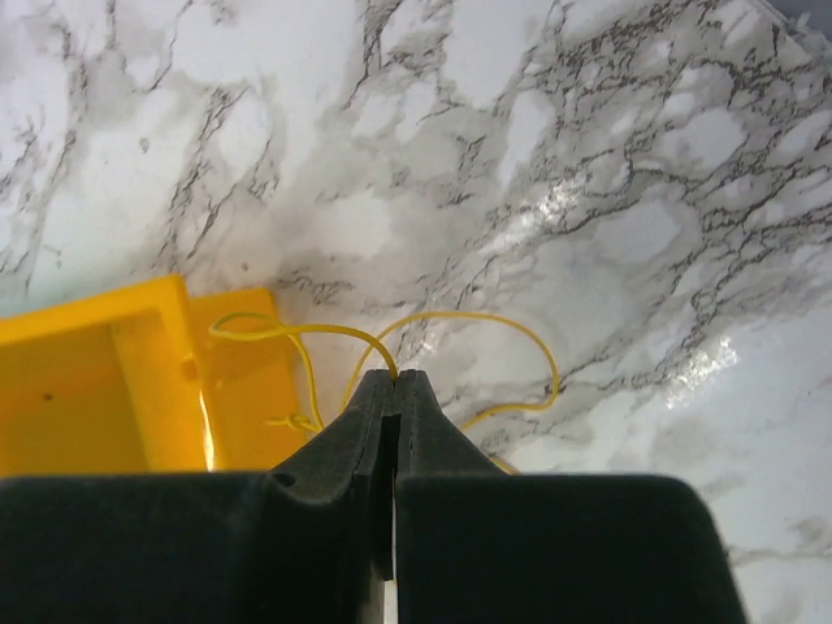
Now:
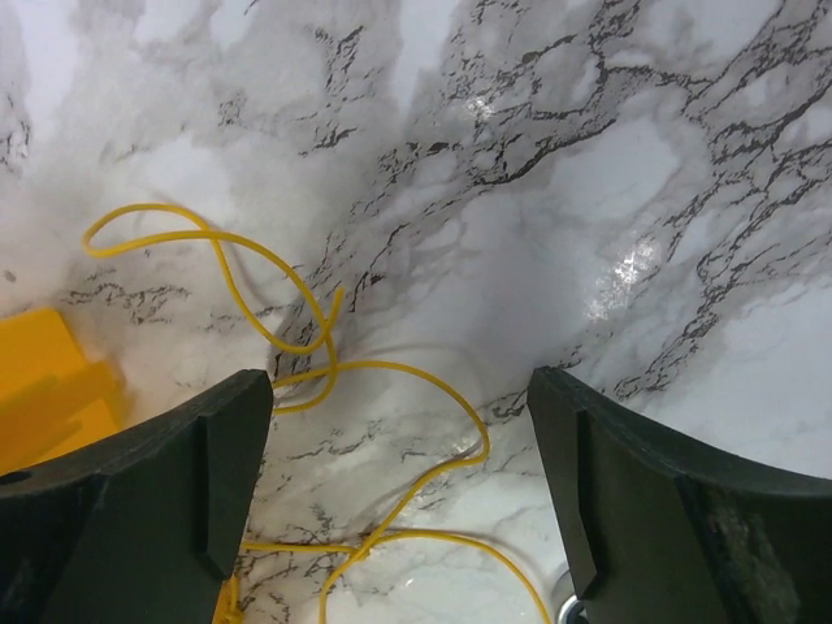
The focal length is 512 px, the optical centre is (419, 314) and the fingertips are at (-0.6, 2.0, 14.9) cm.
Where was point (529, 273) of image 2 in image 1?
[577, 294]
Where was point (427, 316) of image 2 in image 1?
[507, 315]
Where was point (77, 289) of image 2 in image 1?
[283, 278]
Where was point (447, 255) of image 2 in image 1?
[523, 277]
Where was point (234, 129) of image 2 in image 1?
[399, 189]
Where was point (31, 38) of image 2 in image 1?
[292, 131]
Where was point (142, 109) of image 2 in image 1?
[345, 173]
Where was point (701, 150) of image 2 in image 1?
[694, 223]
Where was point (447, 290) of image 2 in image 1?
[521, 300]
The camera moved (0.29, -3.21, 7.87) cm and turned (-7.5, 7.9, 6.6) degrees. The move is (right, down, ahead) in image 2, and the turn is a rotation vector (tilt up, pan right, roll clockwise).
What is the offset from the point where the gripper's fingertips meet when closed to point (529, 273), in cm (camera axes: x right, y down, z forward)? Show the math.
In image 1: (577, 294)
Lens distortion: small
With the camera's turn undone = (577, 294) rotated by (7.5, -7.9, -6.6) degrees = (497, 214)
Parallax in y = 214 - 273 = -59 px
Pixels from centre = 214 - 314 = -100 px
Depth = (focal length · move down - pixels from centre · move ahead) / parallax = (512 · (-3.21) - (-100) · 7.87) / (-59) = (-1643.52 - (-787)) / (-59) = -856.52 / (-59) = 14.5 cm
Right of the camera = (x - centre x) · depth / focal length = (529 - 419) · 14.5 / 512 = 3.1 cm
Down from the camera = (y - centre y) · depth / focal length = (273 - 314) · 14.5 / 512 = -1.2 cm
Offset = (right, down, depth) - fingertips = (3.1, -1.2, 14.5) - (-0.6, 2.0, 14.9) = (3.7, -3.2, -0.4) cm
Between the fingers? no
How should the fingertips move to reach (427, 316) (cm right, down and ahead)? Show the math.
In image 1: (507, 315)
Lens distortion: small
With the camera's turn undone = (507, 315) rotated by (7.5, -7.9, -6.6) degrees = (432, 242)
Parallax in y = 242 - 316 = -74 px
Pixels from centre = 242 - 314 = -72 px
Depth = (focal length · move down - pixels from centre · move ahead) / parallax = (512 · (-3.21) - (-72) · 7.87) / (-74) = (-1643.52 - (-566.64)) / (-74) = -1076.88 / (-74) = 14.6 cm
Right of the camera = (x - centre x) · depth / focal length = (427 - 419) · 14.6 / 512 = 0.2 cm
Down from the camera = (y - centre y) · depth / focal length = (316 - 314) · 14.6 / 512 = 0.1 cm
Offset = (right, down, depth) - fingertips = (0.2, 0.1, 14.6) - (-0.6, 2.0, 14.9) = (0.8, -1.9, -0.3) cm
Between the fingers? maybe
